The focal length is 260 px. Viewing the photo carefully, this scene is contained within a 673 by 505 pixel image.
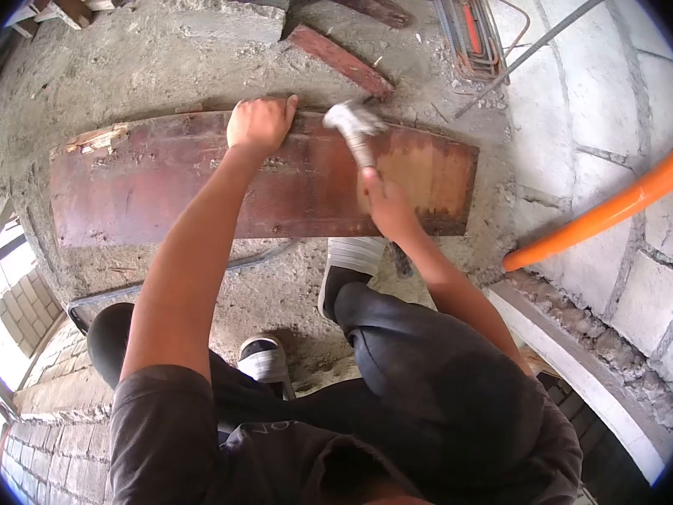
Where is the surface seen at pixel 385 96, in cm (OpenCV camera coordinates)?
(9.6, -29.9, 42.4)

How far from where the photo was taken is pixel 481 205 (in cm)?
63.6

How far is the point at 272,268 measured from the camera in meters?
0.55

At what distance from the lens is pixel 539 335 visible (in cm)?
52.0

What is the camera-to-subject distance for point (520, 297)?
62.9cm

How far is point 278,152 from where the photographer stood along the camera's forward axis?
0.40 m

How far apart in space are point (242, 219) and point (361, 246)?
0.778ft

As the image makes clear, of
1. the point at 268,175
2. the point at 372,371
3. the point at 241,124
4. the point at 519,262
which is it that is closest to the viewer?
the point at 372,371

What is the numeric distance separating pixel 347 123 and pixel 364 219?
19.9cm

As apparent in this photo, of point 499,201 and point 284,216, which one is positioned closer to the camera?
point 284,216

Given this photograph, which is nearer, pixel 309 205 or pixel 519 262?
pixel 309 205

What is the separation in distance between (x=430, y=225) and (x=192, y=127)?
50.4 centimetres

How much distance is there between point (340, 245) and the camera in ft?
1.72

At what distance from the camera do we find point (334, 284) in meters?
0.55

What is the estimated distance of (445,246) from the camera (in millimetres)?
671

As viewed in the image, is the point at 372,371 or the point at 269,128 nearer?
the point at 372,371

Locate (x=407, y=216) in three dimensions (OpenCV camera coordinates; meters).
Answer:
(0.104, -0.052, 0.366)

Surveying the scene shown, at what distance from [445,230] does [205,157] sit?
1.747 ft

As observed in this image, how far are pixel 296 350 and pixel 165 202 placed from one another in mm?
491

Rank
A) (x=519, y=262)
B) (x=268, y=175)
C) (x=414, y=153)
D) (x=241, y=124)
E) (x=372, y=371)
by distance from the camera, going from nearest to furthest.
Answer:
(x=372, y=371), (x=241, y=124), (x=268, y=175), (x=414, y=153), (x=519, y=262)

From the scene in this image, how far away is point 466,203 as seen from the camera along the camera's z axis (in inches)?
21.56

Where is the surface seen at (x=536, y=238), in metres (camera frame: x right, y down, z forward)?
(0.633, -0.045, 0.636)

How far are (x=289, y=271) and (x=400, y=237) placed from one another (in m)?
0.28
